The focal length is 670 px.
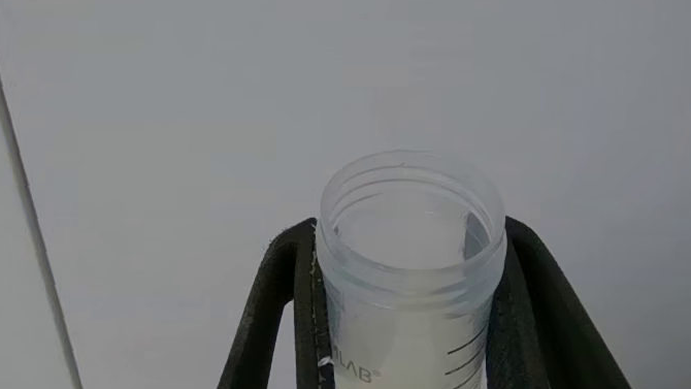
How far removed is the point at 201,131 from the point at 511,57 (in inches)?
5.37

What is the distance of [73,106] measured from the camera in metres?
0.29

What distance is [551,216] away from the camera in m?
0.32

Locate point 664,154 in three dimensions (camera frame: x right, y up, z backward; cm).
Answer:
(14.7, 1.8, -31.1)

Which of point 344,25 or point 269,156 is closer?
point 344,25

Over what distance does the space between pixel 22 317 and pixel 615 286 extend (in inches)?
11.81

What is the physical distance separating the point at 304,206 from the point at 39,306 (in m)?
0.14

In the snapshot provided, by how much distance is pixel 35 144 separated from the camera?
29.7 centimetres

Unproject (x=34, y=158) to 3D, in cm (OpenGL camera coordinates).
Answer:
(-13.7, 1.5, -29.9)

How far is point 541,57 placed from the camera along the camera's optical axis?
29.2 cm

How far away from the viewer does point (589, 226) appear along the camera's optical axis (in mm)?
324

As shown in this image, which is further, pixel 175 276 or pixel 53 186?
pixel 175 276

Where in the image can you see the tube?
(409, 352)

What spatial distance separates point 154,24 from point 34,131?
2.84 inches

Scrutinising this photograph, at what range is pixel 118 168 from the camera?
0.30m

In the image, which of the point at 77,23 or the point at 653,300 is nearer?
the point at 77,23

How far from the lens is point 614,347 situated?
351mm

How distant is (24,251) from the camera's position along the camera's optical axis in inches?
12.51
